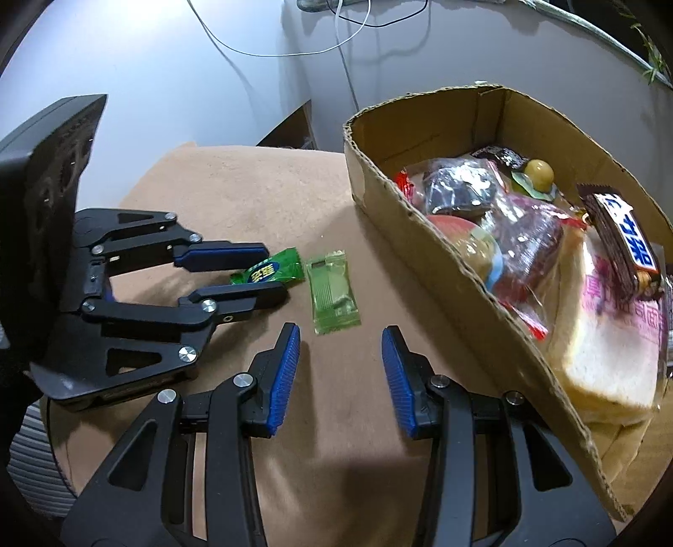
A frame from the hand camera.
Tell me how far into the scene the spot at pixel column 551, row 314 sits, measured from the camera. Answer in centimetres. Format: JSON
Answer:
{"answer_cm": 9.4}
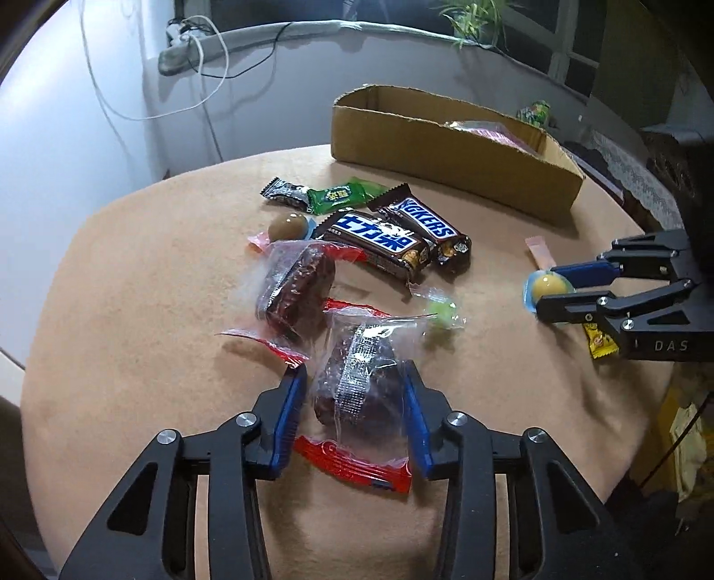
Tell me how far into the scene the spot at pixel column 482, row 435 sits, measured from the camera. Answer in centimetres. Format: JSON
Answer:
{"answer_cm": 6.6}
